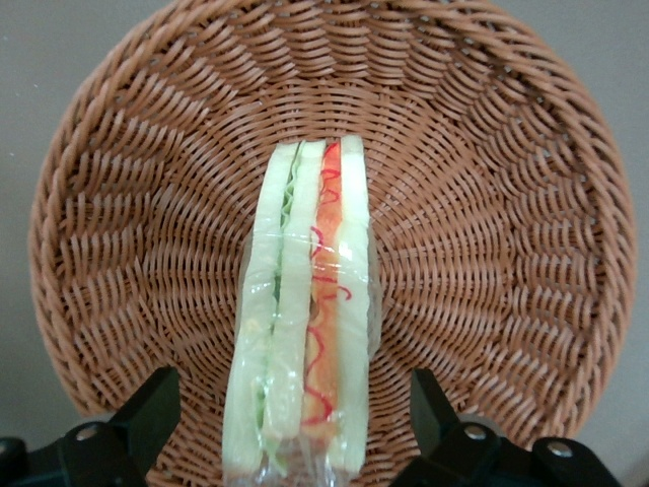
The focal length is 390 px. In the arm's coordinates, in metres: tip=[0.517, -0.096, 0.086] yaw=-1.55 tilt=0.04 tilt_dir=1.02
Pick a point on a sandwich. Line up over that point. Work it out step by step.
Sandwich: pixel (305, 316)
Going straight down, the gripper lands at: (298, 374)
Error right in the image ≈ 0.005 m
Error up in the image ≈ 0.030 m
Image right, in the arm's axes = (cos(yaw), sin(yaw)) = (cos(-1.55), sin(-1.55)) = (0.021, -1.000)
Image up, in the arm's axes = (-sin(yaw), cos(yaw)) = (1.000, 0.021)
Move = error right × image right + error up × image up = 0.005 × (0.021, -1.000) + 0.030 × (1.000, 0.021) = (0.030, -0.004) m
New position = tip + move = (0.517, -0.096) + (0.030, -0.004) = (0.547, -0.100) m
Length of the move = √(0.030² + (-0.004)²) = 0.030 m
Lined up before moving (within 0.02 m)? 0.030 ≥ 0.02, so no
